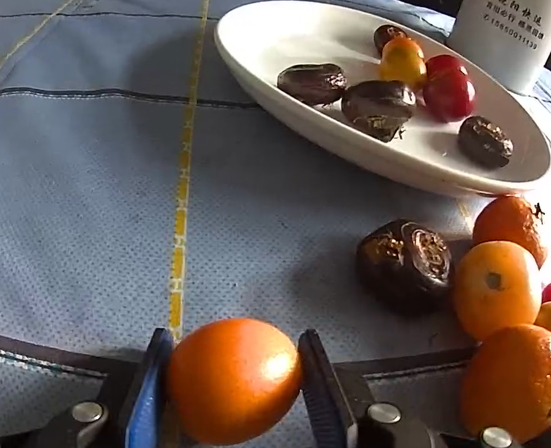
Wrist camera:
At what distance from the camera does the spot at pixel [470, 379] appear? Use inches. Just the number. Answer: 4.5
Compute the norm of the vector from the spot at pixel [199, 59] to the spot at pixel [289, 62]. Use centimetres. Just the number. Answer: 6.7
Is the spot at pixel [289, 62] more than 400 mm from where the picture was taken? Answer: No
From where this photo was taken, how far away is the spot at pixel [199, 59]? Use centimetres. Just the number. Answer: 26.3
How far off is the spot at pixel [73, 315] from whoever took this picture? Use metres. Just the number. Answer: 0.121
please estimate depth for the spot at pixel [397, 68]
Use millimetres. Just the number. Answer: 255
